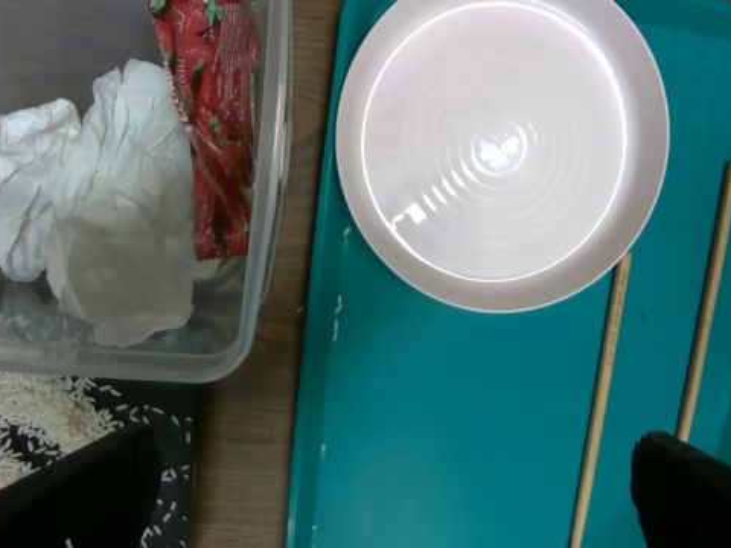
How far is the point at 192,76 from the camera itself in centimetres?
23.3

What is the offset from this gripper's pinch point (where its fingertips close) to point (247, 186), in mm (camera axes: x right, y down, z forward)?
(-66, -79, 164)

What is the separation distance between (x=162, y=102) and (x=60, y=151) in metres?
0.051

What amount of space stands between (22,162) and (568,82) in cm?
28.4

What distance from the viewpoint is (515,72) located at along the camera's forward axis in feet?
0.901

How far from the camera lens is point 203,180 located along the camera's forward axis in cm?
25.1

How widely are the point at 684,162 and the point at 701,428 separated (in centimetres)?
17.9

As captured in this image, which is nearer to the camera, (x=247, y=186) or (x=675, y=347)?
(x=247, y=186)

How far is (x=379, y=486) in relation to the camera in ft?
1.026

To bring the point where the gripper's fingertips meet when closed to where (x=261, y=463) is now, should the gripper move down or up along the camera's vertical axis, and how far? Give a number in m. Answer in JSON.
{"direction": "down", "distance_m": 0.083}

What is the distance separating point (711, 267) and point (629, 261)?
5.7cm

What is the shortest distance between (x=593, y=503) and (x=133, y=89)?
36.7 cm

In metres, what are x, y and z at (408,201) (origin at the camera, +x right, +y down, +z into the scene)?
(0.025, -0.041, 0.281)

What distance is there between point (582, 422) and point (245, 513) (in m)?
0.222

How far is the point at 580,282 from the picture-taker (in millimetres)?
281

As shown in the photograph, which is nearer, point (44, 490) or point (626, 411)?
point (44, 490)

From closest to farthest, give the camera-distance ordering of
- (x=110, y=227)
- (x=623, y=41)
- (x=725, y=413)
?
(x=110, y=227) < (x=623, y=41) < (x=725, y=413)

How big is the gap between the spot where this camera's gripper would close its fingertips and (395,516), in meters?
0.254

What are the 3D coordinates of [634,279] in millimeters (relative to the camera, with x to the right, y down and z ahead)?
(169, 3, 299)

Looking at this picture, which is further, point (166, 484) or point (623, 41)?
point (166, 484)

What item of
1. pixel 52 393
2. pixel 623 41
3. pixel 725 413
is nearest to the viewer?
pixel 623 41

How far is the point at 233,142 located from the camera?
0.252 m

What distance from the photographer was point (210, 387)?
0.981ft

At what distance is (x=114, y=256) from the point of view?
0.237 meters

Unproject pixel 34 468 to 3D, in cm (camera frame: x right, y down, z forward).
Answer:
(-19.1, 11.3, 29.7)

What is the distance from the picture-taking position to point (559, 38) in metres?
0.273

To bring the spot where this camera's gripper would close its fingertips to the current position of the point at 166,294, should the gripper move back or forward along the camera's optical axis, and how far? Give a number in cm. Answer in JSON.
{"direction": "forward", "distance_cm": 14.9}
